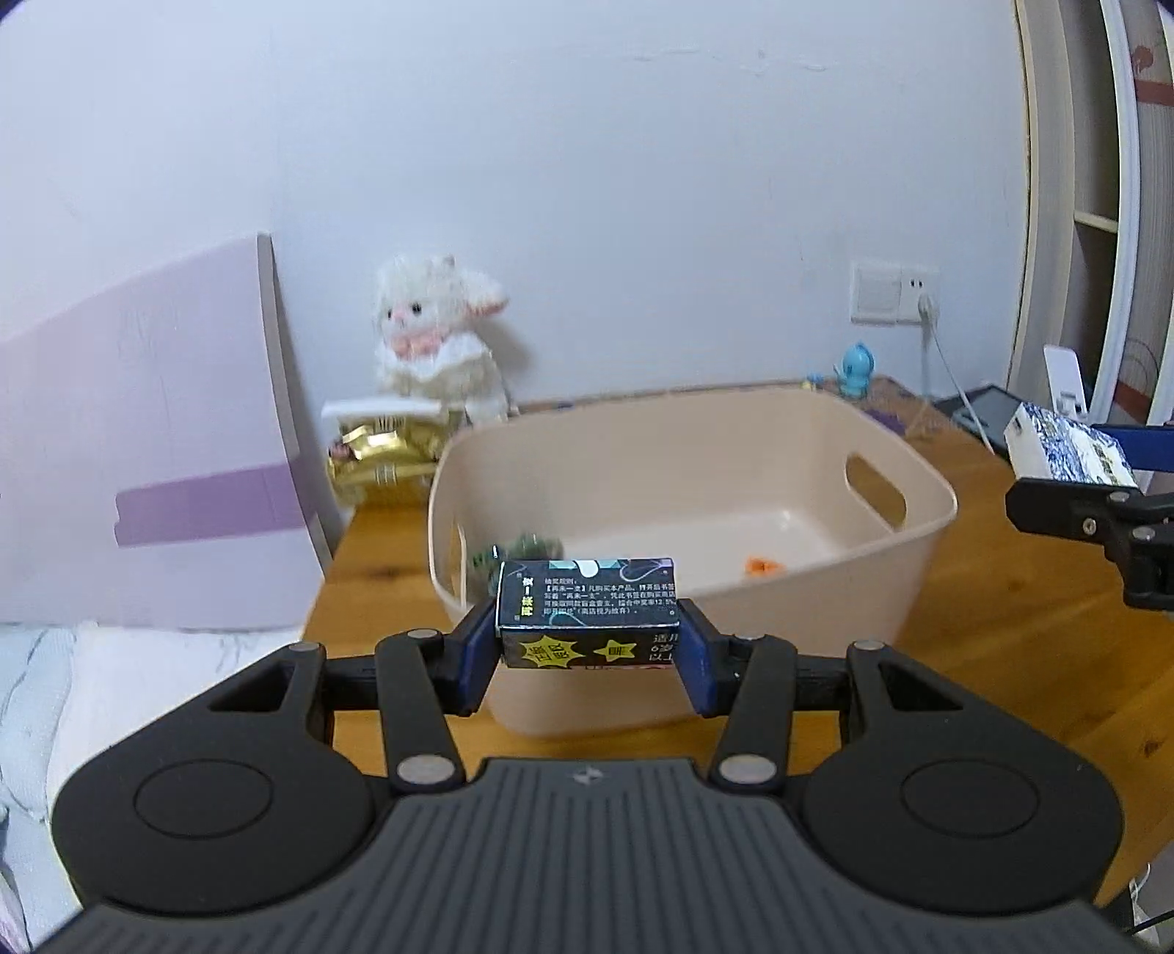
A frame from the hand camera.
Which vertical line of a 3x3 composition grid lies closer to the beige plastic basket at (910, 536): right or left? right
Printed on a clear overhead transparency and flipped over, which side of the gold packet at (382, 459) would the blue figurine show up on, right or left? left
Along the image's horizontal, which way should someone push the white plush toy to move it toward the blue figurine, left or right? right
